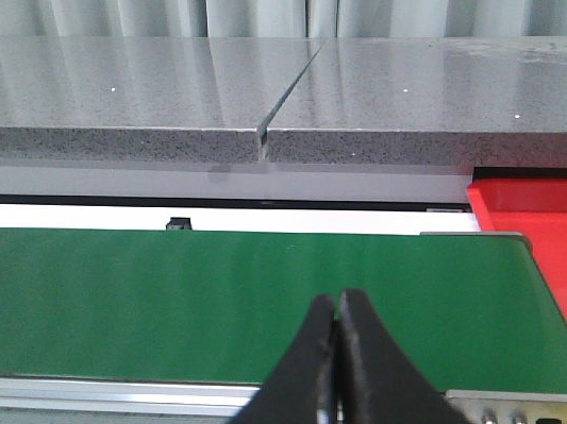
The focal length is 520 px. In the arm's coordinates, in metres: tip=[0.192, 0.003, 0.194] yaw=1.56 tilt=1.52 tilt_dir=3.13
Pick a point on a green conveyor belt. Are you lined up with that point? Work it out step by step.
Green conveyor belt: pixel (178, 306)
Going straight down, the gripper lands: below the image
Offset right in the image ≈ -0.103 m
Offset up in the image ≈ 0.169 m
Image right, in the arm's axes = (cos(yaw), sin(yaw)) = (cos(1.56), sin(1.56)) = (0.011, 1.000)
Image up, in the arm's axes = (-sin(yaw), cos(yaw)) = (-1.000, 0.011)
Move = offset right × image right + offset up × image up = -0.103 × (0.011, 1.000) + 0.169 × (-1.000, 0.011) = (-0.170, -0.101) m
Target = tip + move = (0.192, 0.003) + (-0.170, -0.101) = (0.022, -0.098) m
Distance to move = √((-0.170)² + (-0.101)²) = 0.198 m
Lined up (within 0.02 m)? 0.198 ≥ 0.02, so no
